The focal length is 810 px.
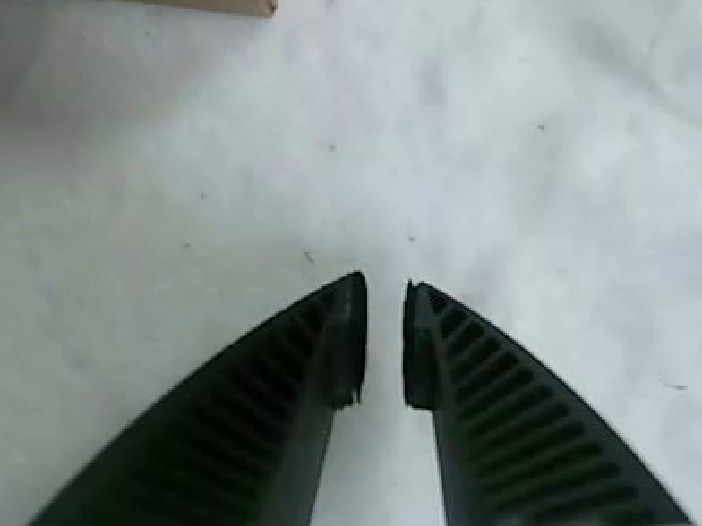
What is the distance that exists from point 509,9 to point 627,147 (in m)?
0.03

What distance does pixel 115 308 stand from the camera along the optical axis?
149mm

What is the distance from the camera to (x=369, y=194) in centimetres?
14.8

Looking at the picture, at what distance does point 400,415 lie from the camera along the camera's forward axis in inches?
5.74

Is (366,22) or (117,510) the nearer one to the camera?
(117,510)

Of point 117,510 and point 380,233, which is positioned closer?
point 117,510

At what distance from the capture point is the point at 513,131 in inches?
5.78

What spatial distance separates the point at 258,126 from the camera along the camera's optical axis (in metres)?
0.15

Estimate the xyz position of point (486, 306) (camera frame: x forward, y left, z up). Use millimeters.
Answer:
(146, -24, -8)

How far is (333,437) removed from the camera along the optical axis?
0.14 meters

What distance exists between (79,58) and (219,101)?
0.088 feet

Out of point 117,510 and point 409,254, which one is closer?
point 117,510

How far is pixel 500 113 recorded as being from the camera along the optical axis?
0.483 feet

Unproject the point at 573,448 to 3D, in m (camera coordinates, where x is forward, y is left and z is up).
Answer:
(0.097, -0.026, -0.022)

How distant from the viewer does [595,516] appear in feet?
0.28

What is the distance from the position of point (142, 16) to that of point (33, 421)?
7.5cm

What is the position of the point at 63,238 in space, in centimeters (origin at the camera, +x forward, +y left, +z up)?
(14.9, 5.2, 0.5)

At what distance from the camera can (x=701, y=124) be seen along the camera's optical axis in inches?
5.74

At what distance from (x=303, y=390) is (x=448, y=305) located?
3.0 centimetres

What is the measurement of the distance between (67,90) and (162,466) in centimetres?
8.4

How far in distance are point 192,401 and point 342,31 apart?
0.08 meters
